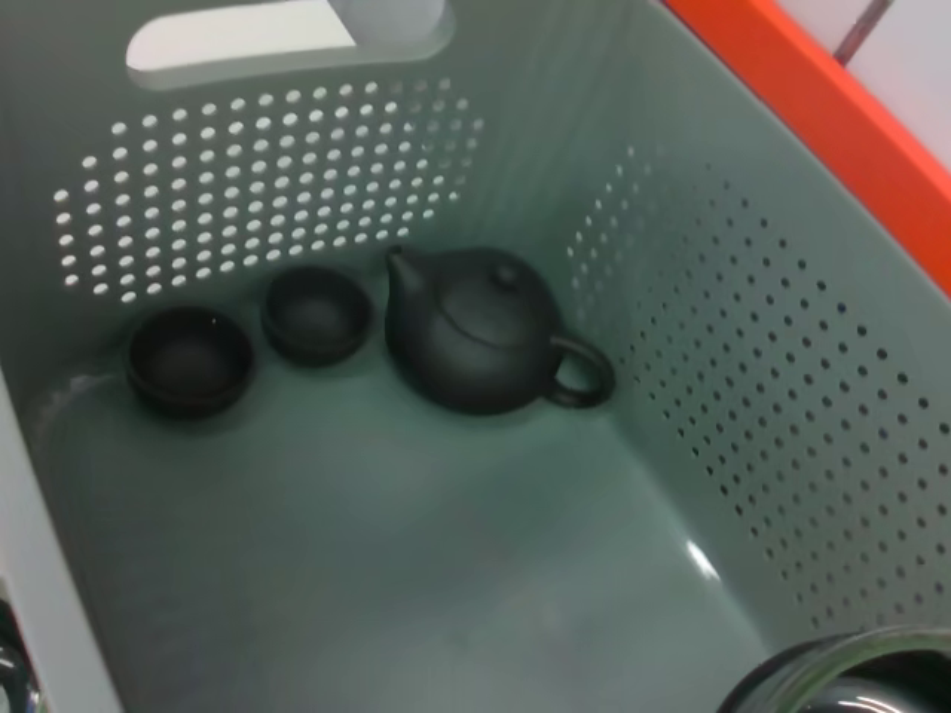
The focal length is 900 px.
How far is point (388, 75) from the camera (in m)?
0.318
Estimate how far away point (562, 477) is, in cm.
40.2
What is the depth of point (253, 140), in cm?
30.9
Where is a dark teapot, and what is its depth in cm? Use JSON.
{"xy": [477, 337], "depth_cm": 37.5}
